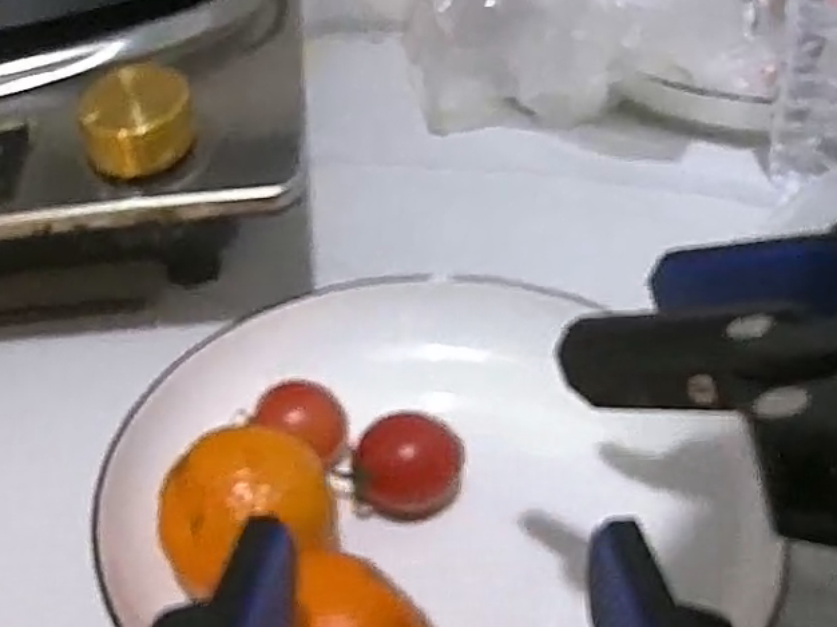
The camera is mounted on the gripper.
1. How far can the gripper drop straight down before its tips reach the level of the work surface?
2.9 in.
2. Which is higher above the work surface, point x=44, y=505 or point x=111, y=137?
Point x=111, y=137.
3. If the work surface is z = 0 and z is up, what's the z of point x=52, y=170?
2.7 in.
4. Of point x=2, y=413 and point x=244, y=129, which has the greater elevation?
Point x=244, y=129.
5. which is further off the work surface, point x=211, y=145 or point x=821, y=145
Point x=211, y=145.
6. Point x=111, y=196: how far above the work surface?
2.5 in.
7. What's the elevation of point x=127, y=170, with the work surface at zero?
2.8 in.
